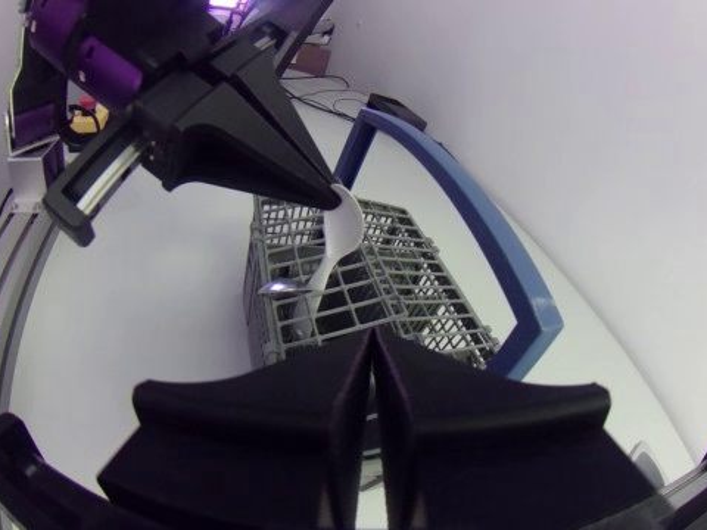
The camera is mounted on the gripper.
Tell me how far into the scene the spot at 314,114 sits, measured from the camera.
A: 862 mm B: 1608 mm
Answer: A
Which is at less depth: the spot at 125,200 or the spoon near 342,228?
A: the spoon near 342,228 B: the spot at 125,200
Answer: A
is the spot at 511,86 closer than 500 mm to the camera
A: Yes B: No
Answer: B
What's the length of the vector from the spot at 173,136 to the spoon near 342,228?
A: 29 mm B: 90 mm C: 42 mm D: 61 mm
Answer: B
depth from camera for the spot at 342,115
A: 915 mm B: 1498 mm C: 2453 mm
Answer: A
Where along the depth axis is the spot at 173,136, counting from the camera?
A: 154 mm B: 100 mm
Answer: B
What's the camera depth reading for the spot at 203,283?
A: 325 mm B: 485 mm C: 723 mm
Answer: A
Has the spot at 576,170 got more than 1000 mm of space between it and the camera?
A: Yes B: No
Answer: B
